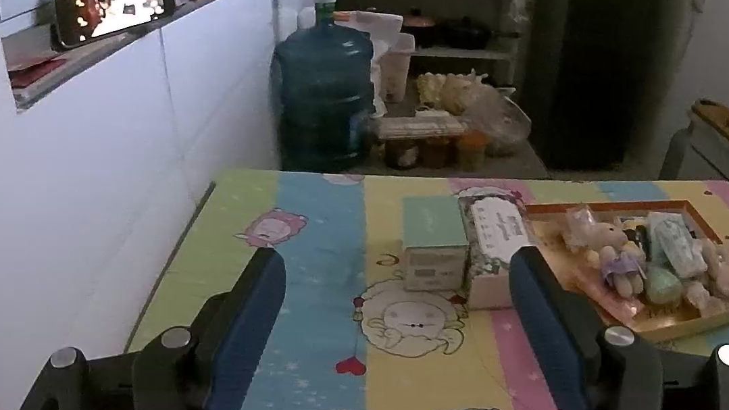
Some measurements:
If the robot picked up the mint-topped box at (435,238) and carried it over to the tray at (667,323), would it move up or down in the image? down
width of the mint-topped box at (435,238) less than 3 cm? no
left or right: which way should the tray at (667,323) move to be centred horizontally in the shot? left
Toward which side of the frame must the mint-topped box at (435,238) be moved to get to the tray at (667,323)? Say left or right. right
